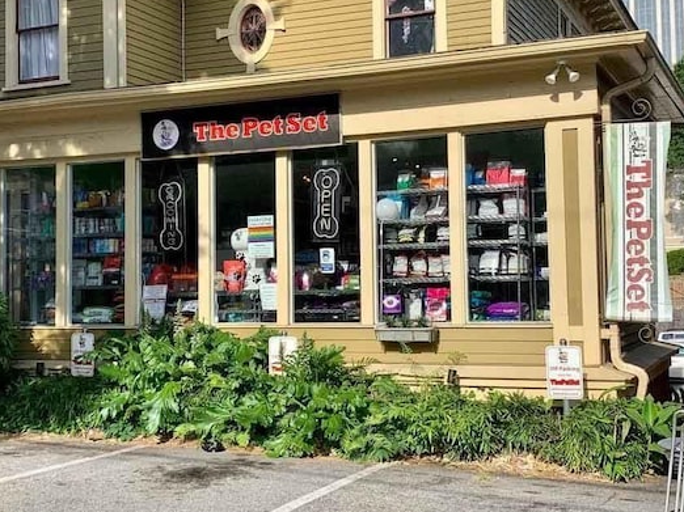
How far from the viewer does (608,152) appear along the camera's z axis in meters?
10.6

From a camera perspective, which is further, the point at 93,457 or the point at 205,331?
the point at 205,331

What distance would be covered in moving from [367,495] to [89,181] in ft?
23.2

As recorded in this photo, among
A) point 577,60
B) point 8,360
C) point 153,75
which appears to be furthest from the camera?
point 153,75

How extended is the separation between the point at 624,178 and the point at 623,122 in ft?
2.79

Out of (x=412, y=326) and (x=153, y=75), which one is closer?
(x=412, y=326)

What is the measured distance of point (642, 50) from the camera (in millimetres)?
10338

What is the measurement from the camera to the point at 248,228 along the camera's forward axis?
40.9 ft

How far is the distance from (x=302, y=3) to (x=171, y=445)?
25.6ft

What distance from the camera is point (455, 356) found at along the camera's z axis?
11.1 metres

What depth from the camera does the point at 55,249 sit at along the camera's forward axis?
13.4m

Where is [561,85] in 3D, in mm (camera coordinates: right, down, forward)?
(2483, -1929, 10742)

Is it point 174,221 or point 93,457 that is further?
point 174,221

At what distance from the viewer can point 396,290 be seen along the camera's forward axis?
1166cm

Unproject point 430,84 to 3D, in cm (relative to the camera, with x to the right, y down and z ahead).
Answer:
(106, -206, 1133)

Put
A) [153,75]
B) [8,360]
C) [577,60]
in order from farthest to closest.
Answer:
[153,75]
[8,360]
[577,60]

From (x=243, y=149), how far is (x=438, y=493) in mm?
5612

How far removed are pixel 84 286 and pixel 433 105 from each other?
5576mm

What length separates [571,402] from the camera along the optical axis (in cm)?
1028

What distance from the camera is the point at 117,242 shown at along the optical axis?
13143 millimetres

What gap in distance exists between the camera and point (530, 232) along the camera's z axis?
436 inches

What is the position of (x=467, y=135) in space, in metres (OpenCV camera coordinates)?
(1.50, -1.44, 11.33)

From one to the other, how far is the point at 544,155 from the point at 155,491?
573 cm
